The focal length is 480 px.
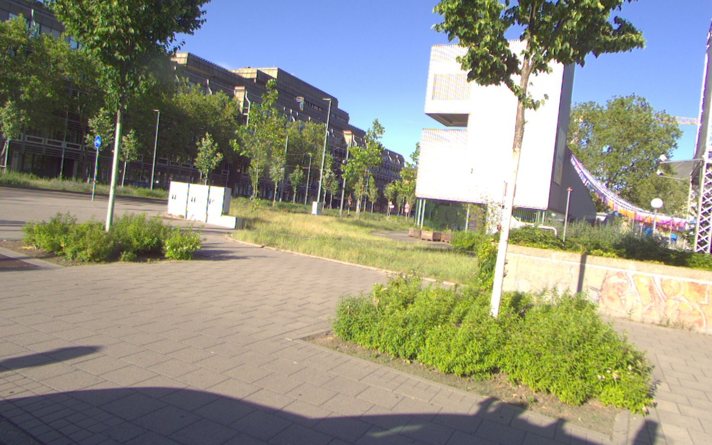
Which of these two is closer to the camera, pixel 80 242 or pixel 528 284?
pixel 80 242

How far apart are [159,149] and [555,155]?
57.2 meters

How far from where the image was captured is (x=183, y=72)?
9379mm

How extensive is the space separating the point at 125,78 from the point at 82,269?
11.8 feet

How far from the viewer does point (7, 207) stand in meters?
16.1

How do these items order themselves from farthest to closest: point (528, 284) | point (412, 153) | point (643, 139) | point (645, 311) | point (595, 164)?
point (595, 164) → point (643, 139) → point (412, 153) → point (528, 284) → point (645, 311)

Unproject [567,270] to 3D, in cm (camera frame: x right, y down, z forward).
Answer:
(370, 81, 834)

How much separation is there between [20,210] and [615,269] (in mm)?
16787

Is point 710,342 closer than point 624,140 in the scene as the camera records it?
Yes

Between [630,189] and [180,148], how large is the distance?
208 feet

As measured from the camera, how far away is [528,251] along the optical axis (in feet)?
28.5

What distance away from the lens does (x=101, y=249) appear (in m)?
7.71

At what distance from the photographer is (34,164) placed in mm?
67283

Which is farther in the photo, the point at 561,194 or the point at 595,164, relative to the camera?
the point at 595,164

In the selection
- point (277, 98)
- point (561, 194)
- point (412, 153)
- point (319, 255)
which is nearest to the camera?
point (319, 255)

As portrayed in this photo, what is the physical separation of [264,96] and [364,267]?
18.3 metres

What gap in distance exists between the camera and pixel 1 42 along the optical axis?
164 ft

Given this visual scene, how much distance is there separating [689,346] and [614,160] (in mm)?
73118

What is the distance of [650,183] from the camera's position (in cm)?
6345

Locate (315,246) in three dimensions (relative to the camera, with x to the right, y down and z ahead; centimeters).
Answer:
(-100, 57, 1201)

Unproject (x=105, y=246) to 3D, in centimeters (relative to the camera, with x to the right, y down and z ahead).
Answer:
(-397, 37, 780)

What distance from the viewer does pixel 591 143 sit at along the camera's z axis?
6848 centimetres

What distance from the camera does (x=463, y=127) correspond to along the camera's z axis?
127 feet
